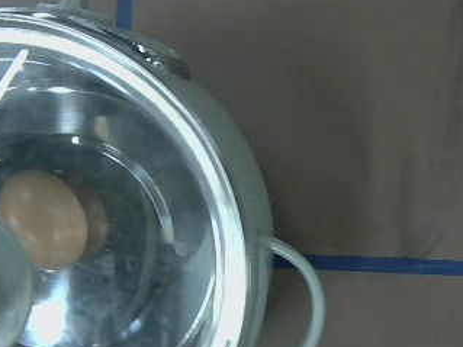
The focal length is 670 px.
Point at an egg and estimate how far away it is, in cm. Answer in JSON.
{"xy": [39, 209], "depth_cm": 36.1}
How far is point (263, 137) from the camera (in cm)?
43.7
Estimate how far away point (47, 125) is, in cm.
38.0
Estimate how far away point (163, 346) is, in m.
0.380
